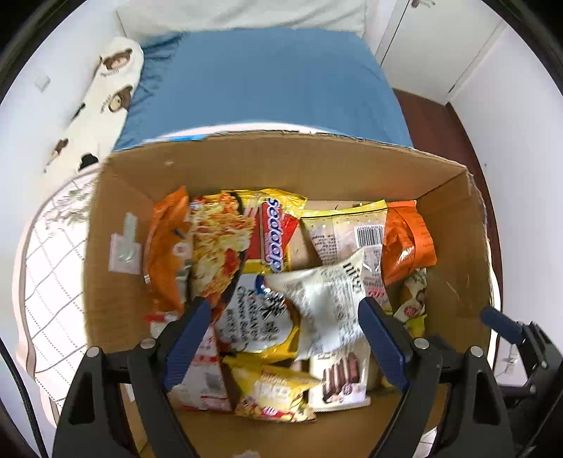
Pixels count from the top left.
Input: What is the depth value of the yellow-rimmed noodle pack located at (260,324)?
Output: about 16.8 cm
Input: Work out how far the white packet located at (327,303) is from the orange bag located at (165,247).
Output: about 14.3 cm
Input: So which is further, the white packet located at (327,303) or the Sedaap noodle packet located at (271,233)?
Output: the Sedaap noodle packet
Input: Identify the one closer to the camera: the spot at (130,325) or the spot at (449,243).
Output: the spot at (130,325)
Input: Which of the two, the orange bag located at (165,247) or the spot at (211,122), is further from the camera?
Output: the spot at (211,122)
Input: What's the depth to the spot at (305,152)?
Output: about 15.1 cm
